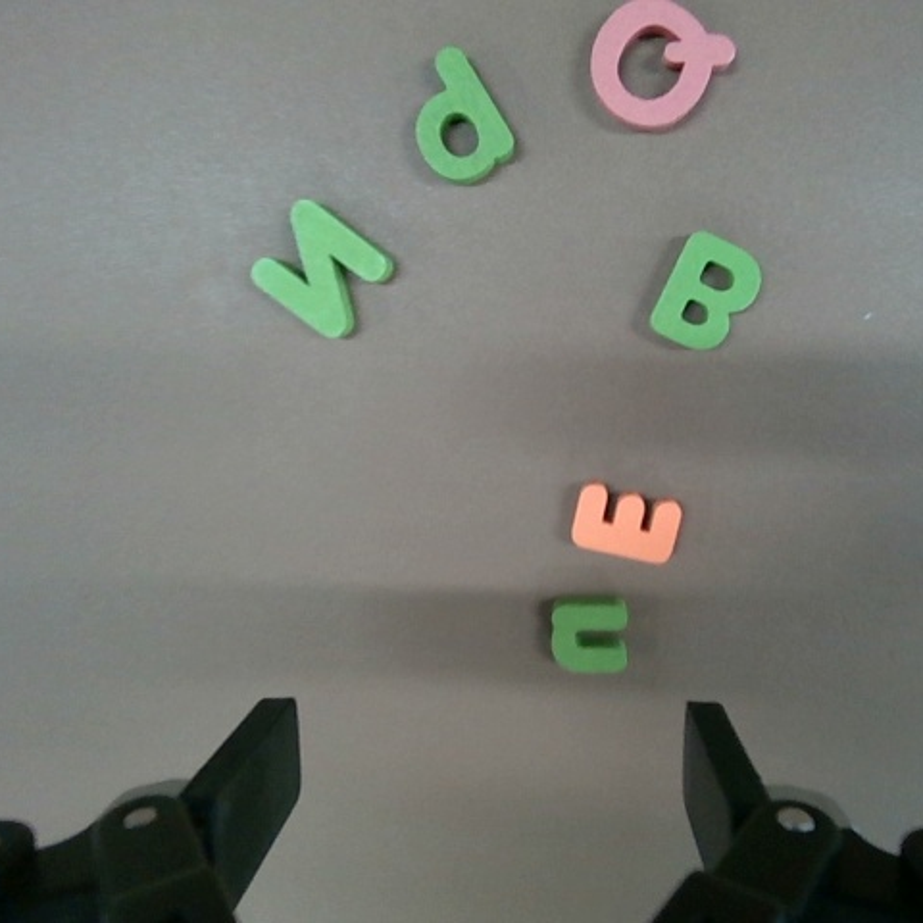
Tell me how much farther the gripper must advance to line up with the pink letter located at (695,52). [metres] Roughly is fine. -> 0.05 m.
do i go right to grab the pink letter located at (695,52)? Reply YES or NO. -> YES.
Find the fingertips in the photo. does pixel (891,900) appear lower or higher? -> Lower.
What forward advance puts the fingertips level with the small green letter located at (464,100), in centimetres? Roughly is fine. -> 6 cm.
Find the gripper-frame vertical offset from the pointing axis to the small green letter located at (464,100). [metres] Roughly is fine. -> 0.16 m up.
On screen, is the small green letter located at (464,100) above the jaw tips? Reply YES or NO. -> YES.
